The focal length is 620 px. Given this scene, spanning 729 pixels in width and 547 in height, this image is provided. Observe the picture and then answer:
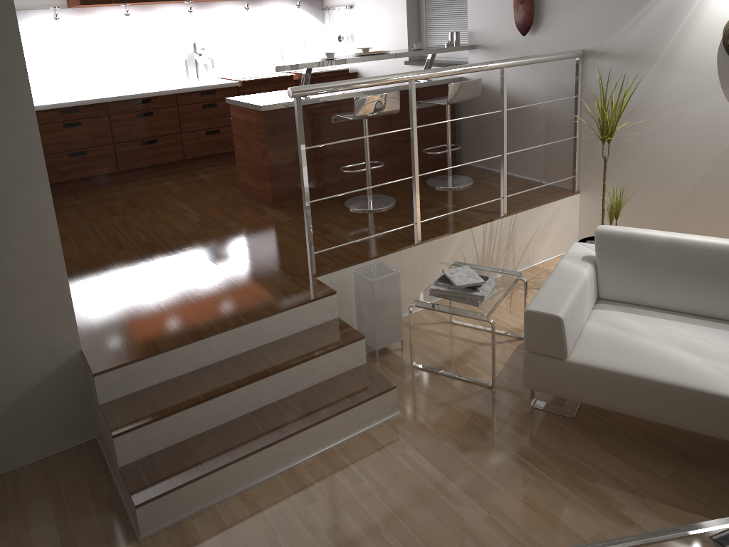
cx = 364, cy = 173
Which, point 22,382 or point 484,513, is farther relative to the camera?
point 22,382

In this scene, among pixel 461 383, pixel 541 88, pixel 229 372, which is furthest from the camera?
pixel 541 88

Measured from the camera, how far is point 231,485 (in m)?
2.52

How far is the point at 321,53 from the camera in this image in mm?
7314

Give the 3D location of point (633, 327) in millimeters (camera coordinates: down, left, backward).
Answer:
(697, -1221, -2832)

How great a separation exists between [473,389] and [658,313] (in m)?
0.96

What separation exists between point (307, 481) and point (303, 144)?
5.25 ft

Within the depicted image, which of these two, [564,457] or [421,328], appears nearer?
[564,457]

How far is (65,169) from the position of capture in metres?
5.40

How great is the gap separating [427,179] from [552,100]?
1317mm

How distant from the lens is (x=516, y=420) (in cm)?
287

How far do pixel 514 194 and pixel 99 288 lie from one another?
270 cm

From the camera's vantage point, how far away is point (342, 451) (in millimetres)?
2731

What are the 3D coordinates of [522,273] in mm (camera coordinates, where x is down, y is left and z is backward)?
(706, -1117, -4396)

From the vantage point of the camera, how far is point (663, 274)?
296 centimetres

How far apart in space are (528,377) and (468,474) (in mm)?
494

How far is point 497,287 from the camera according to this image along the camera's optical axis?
3.27 meters

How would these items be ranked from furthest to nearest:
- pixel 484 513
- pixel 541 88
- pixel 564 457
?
pixel 541 88, pixel 564 457, pixel 484 513

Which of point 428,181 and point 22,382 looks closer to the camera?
point 22,382

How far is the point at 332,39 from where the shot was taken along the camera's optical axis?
7.07 m

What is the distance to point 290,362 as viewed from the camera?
290 centimetres

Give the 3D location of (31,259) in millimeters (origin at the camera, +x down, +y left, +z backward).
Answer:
(364, 1411, -2643)

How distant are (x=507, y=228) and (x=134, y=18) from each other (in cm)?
415
